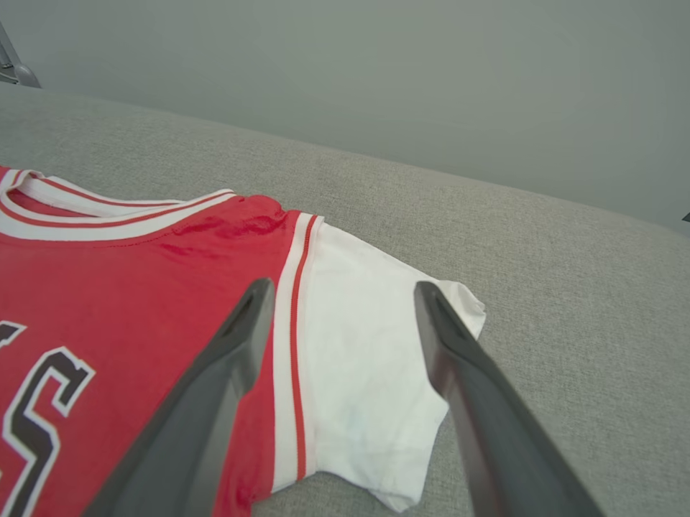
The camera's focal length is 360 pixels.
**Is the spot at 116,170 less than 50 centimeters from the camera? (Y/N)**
Y

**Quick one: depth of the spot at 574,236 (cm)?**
Somewhere near 29.1 centimeters.

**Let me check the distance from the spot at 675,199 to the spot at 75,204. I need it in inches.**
25.7 inches or so.

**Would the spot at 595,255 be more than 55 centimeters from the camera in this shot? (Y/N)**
N

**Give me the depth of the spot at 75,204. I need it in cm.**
Estimated at 21.7 centimeters.

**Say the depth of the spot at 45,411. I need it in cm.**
Close to 12.4 centimeters.

